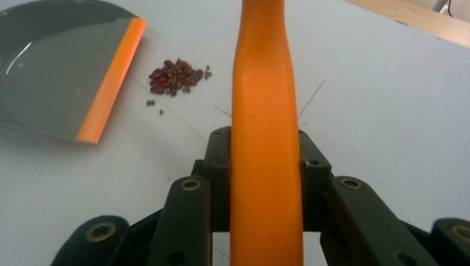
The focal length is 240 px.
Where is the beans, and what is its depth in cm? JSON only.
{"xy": [174, 75], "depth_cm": 26.8}
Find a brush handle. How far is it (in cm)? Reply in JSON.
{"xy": [265, 111], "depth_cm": 8.4}
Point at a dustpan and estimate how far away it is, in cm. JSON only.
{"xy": [50, 71], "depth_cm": 27.1}
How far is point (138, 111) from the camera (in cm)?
24.7
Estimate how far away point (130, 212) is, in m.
0.19
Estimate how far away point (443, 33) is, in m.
0.33
